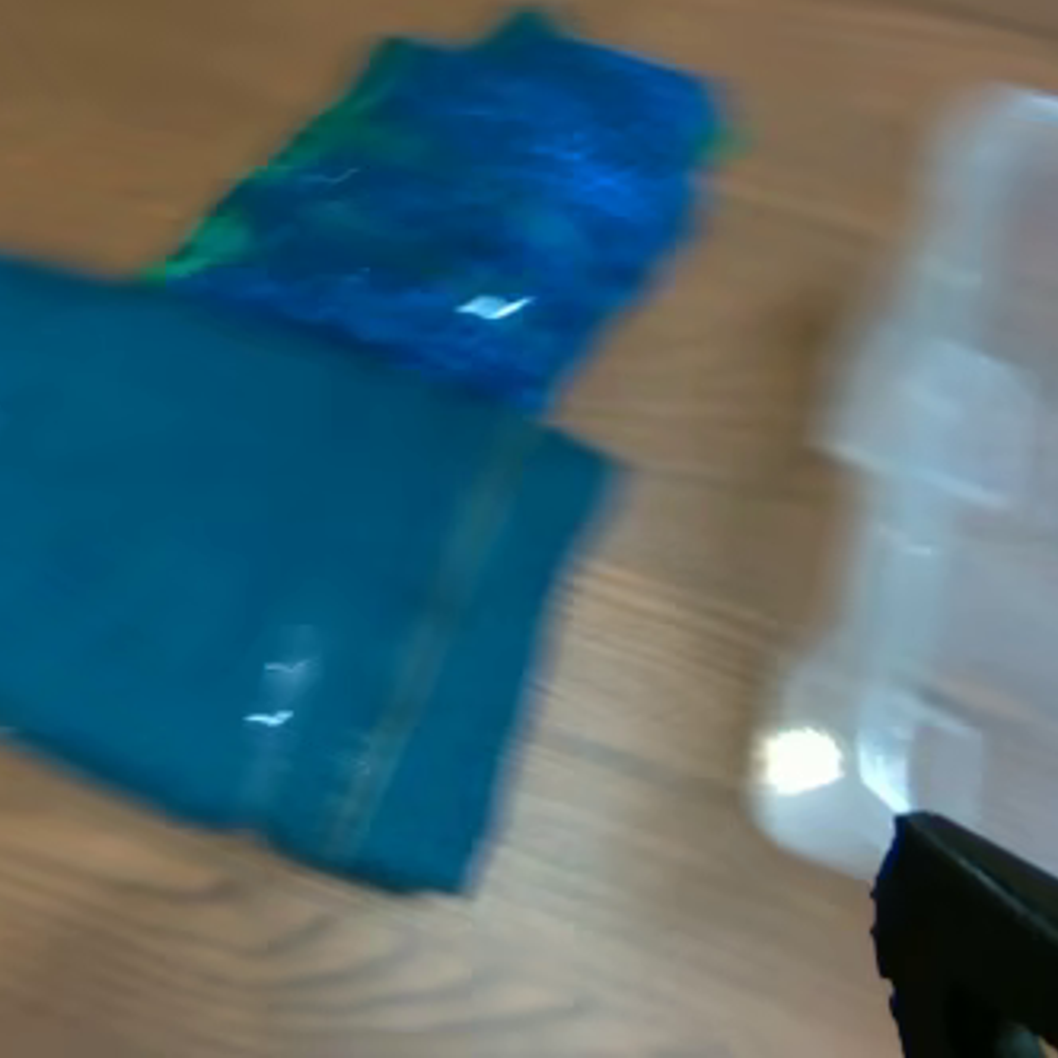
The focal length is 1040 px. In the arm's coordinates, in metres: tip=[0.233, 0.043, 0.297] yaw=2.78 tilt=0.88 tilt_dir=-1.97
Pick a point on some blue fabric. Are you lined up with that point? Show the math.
Blue fabric: at (173, 536)
Going straight down, the gripper lands at: (329, 929)
Gap right in the picture ≈ -0.060 m
Gap up in the picture ≈ 0.128 m
Picture right, in the arm's axes = (cos(yaw), sin(yaw)) = (cos(2.78), sin(2.78)) = (-0.935, 0.354)
Picture up, in the arm's axes = (-sin(yaw), cos(yaw)) = (-0.354, -0.935)
Move = gap right × picture right + gap up × picture up = -0.060 × (-0.935, 0.354) + 0.128 × (-0.354, -0.935) = (0.011, -0.141) m
Target = tip + move = (0.233, 0.043) + (0.011, -0.141) = (0.244, -0.098) m
Distance to move = √(0.011² + (-0.141)²) = 0.141 m
Lined up (within 0.02 m)? 0.141 ≥ 0.02, so no
